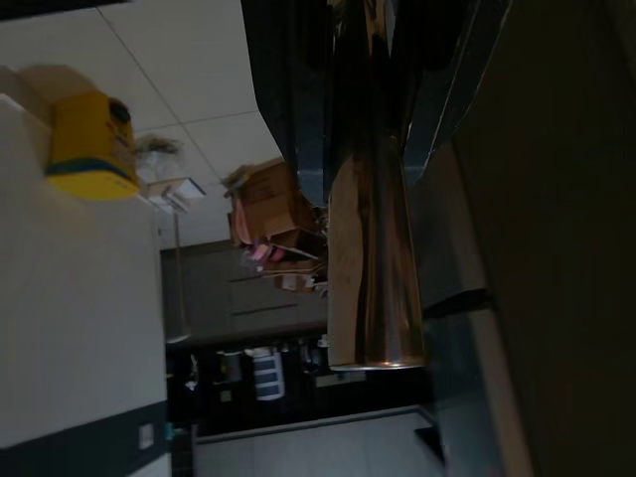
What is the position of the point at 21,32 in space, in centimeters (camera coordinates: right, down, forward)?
(-64.2, -45.9, 82.8)

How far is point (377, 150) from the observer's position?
72 mm

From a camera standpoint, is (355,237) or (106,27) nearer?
(355,237)

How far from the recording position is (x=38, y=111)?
97.3 centimetres

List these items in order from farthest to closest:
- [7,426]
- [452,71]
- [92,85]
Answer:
1. [92,85]
2. [7,426]
3. [452,71]

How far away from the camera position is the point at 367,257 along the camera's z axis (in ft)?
0.220

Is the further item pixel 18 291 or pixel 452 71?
pixel 18 291

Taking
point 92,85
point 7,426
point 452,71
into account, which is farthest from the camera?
point 92,85

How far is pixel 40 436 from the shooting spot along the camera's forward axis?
2.762ft

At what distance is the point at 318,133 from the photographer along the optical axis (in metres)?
0.070

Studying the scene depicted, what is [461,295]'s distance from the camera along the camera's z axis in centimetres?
71.9

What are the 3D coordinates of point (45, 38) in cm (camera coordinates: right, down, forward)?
(-60.4, -45.6, 84.5)

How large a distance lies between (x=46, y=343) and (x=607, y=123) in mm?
1345

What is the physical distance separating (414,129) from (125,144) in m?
1.174

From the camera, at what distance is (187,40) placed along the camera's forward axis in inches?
35.50

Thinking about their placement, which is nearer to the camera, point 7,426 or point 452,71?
point 452,71

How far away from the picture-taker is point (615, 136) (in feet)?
2.707

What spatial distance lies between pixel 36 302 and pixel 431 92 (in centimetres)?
107.2

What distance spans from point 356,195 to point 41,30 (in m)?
1.073

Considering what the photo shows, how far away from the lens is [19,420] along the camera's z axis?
2.632ft

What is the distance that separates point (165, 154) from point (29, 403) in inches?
31.31

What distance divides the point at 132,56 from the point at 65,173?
332 mm

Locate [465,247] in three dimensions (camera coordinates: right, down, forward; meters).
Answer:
(0.267, 0.004, 0.713)
